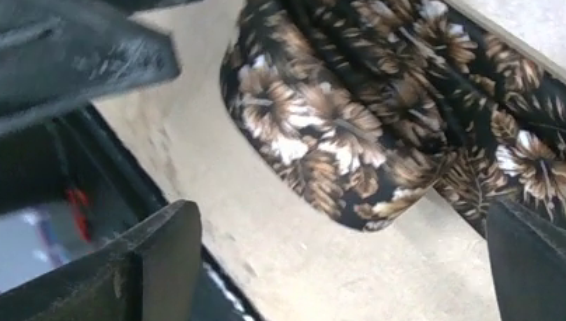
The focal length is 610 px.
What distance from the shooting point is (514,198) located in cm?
16.8

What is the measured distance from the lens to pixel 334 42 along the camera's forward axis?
0.19 metres

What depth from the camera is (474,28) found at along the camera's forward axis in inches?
6.79

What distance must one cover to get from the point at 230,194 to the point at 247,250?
0.03 m

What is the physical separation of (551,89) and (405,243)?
0.287 ft

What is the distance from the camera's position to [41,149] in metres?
0.40

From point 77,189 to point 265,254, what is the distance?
174 millimetres

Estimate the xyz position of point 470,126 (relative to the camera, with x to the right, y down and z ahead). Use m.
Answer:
(0.057, -0.010, 0.179)

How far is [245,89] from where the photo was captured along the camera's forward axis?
193 mm

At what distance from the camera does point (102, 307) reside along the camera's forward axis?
9.5 cm

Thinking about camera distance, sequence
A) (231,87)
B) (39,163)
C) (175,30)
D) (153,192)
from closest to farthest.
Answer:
(231,87)
(175,30)
(153,192)
(39,163)

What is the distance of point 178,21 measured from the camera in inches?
11.76

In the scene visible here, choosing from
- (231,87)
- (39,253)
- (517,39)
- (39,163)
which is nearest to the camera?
(517,39)

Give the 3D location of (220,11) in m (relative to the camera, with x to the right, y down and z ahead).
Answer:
(-0.027, -0.065, 0.271)

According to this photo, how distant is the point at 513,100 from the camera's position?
16.9 cm

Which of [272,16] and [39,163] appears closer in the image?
[272,16]

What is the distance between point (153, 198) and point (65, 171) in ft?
0.26

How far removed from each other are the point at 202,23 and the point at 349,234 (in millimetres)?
119

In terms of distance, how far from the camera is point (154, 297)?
4.63 inches

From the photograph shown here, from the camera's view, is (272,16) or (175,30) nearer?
(272,16)

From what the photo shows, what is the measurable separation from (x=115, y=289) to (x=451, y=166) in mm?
117

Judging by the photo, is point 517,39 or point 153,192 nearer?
point 517,39

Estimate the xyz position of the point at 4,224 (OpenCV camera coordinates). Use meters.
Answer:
(-0.241, 0.056, 0.559)
